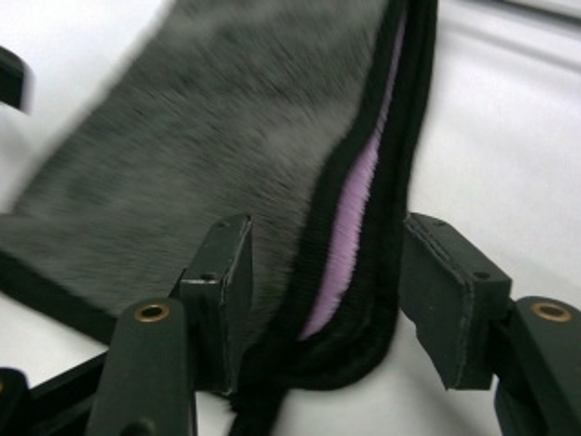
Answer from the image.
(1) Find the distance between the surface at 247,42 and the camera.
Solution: Depth: 0.202 metres.
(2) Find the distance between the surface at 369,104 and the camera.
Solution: Depth: 0.173 metres.
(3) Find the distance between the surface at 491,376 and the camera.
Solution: Depth: 0.073 metres.
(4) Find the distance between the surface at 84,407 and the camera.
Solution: Depth: 0.062 metres.
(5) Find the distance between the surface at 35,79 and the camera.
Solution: Depth: 0.270 metres.
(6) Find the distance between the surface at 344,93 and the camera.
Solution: Depth: 0.178 metres.
